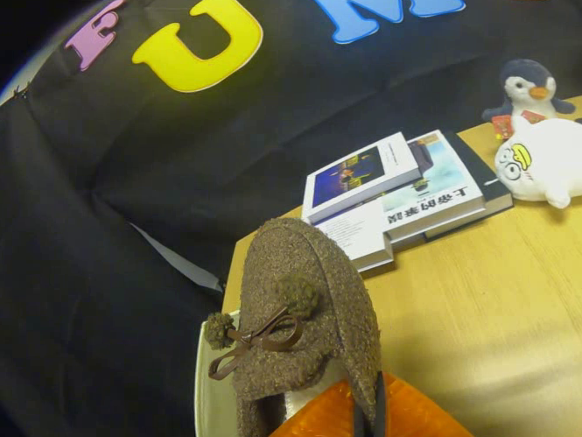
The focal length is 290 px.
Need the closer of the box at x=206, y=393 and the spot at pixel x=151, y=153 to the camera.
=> The box at x=206, y=393.
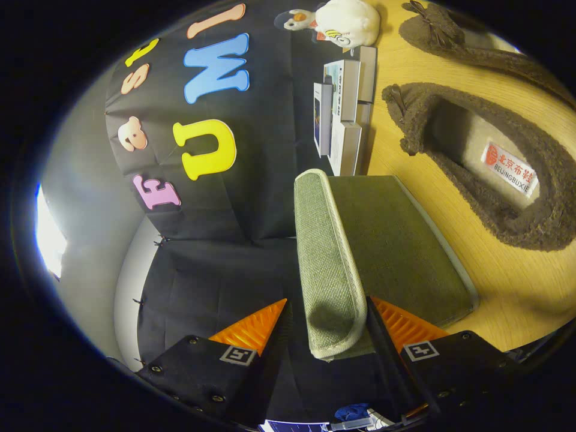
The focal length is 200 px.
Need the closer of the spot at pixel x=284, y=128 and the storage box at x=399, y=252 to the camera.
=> The storage box at x=399, y=252.
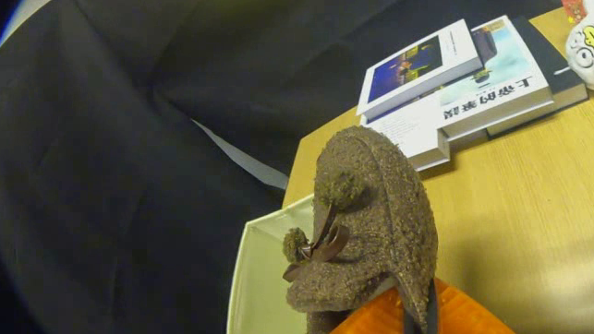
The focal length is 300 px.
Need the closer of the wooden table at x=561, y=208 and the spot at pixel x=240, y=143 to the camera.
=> The wooden table at x=561, y=208.
